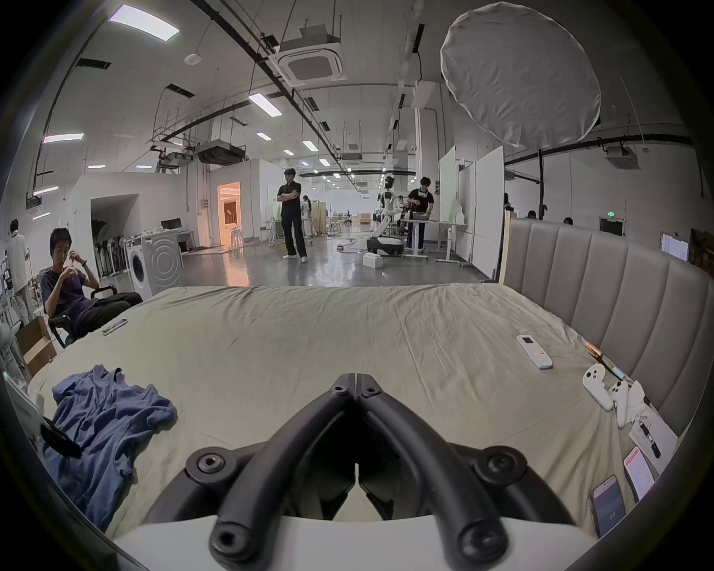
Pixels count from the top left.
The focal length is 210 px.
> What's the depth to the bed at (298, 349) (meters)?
0.503 meters
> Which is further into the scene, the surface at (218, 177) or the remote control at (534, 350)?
The surface at (218, 177)
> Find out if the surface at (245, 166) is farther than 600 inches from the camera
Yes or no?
No
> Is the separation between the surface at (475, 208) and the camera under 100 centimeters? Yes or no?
No
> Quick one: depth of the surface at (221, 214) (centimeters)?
619.8 centimeters
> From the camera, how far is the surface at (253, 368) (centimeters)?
42.3 centimeters
